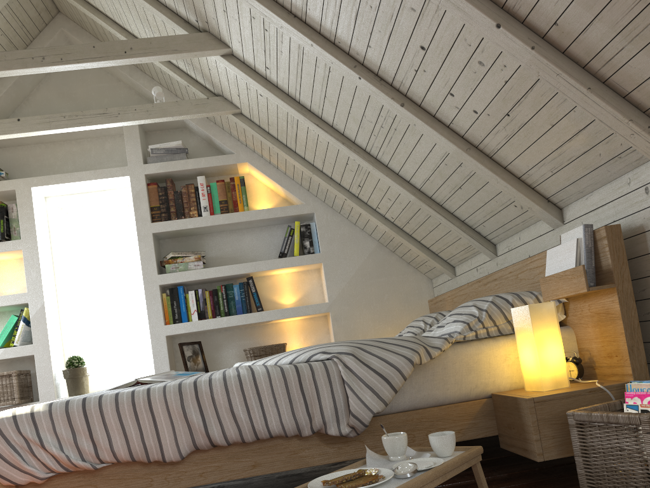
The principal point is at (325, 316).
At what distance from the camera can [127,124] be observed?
10.0 ft

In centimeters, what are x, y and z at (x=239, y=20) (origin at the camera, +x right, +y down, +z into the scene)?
(-34, -118, 221)

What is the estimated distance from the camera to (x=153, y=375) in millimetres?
2037

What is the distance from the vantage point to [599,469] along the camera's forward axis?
1.37 m

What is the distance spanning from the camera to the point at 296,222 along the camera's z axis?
3.62 metres

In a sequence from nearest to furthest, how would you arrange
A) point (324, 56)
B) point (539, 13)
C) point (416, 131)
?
point (539, 13)
point (324, 56)
point (416, 131)

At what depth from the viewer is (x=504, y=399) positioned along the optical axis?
1.66m

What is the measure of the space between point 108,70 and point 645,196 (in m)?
3.50

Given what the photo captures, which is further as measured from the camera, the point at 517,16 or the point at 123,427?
the point at 123,427

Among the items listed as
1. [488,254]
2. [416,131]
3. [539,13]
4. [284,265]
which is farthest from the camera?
[284,265]

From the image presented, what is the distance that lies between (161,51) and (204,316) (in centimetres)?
159

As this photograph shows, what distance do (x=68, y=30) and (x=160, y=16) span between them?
1.44m

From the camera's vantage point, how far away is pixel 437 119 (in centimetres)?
195

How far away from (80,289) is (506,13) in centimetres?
327

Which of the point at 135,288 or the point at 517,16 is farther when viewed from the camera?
the point at 135,288

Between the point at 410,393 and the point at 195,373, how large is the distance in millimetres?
817

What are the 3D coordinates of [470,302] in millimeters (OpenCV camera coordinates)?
(539, -54, 2065)

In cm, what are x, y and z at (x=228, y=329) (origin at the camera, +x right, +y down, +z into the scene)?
(-64, 8, 370)

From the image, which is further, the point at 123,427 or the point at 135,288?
the point at 135,288

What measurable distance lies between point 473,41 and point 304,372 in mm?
1032

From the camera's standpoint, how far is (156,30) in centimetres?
284

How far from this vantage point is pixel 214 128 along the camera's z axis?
3.60 m

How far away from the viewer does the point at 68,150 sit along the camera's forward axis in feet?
12.2
